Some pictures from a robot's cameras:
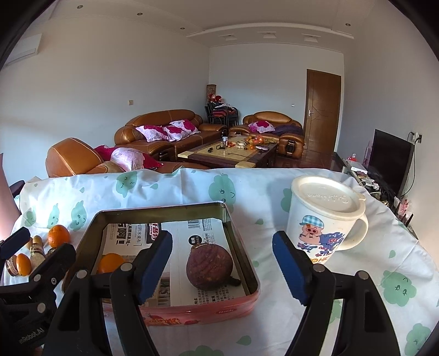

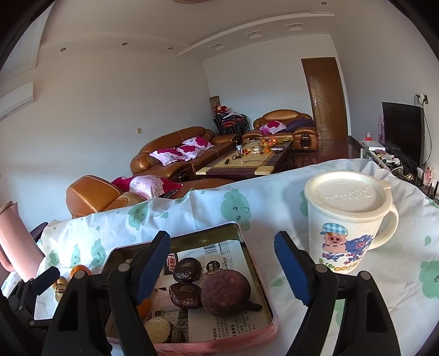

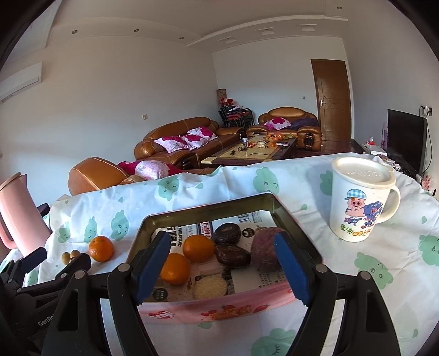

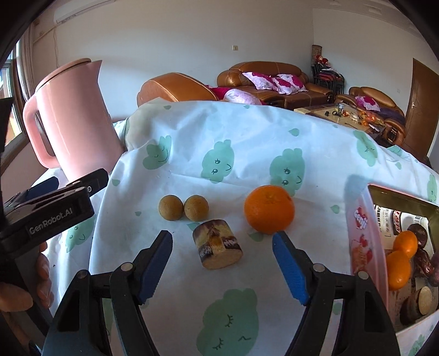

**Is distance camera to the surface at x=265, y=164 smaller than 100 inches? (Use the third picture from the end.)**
Yes.

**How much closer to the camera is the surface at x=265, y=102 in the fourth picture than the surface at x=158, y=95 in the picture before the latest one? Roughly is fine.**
37 inches.

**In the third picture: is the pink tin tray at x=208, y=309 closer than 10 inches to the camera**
Yes.

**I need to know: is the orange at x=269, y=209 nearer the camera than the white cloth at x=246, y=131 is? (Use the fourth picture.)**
Yes.

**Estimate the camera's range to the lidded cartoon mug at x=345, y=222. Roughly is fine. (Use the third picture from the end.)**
About 4 inches.

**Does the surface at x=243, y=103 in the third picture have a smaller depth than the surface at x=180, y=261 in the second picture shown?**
No.

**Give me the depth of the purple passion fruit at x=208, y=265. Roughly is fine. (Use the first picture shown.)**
About 6 inches.

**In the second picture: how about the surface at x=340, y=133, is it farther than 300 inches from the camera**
No.

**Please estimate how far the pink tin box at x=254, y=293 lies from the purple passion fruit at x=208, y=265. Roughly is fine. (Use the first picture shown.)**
About 2 inches.

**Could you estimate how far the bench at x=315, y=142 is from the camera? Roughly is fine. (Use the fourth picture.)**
About 7 inches.

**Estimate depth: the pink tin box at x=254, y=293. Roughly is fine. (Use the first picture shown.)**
About 5 inches.

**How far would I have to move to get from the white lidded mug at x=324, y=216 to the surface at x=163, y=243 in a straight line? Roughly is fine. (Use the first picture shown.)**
About 6 inches.

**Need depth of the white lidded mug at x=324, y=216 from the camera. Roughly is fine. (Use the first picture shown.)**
About 6 inches.

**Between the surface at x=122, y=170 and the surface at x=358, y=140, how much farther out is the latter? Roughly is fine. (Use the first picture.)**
About 45 inches.

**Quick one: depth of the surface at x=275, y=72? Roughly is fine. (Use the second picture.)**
About 128 inches.

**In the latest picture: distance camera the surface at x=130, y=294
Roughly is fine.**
About 2 inches.

